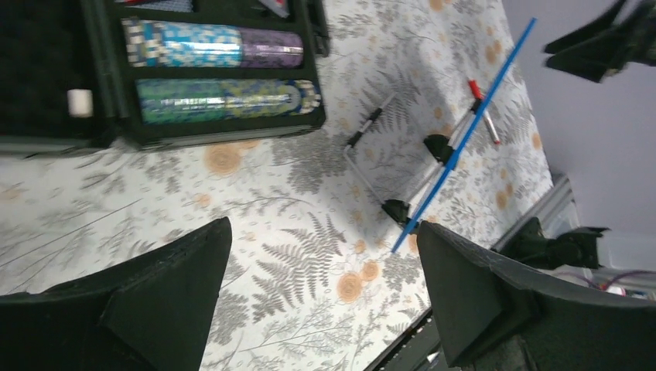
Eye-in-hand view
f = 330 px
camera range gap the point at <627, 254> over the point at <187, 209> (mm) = 182
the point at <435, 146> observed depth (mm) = 558
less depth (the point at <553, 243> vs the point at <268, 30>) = point at <268, 30>
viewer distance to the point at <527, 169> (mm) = 745
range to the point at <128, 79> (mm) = 277
